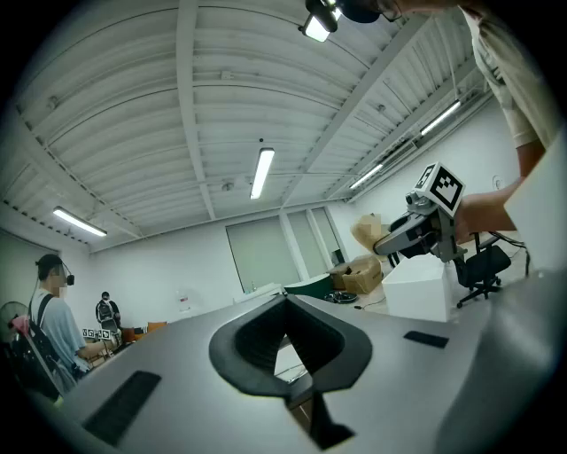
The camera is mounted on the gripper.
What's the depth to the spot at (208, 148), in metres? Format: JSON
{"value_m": 1.508}
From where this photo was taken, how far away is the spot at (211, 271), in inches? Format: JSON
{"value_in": 111.7}
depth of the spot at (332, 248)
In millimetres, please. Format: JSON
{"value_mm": 4266}
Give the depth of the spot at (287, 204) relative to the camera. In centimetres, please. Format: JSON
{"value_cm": 396.3}
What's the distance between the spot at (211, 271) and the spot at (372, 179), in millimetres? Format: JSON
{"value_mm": 5767}
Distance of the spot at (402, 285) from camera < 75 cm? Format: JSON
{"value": false}
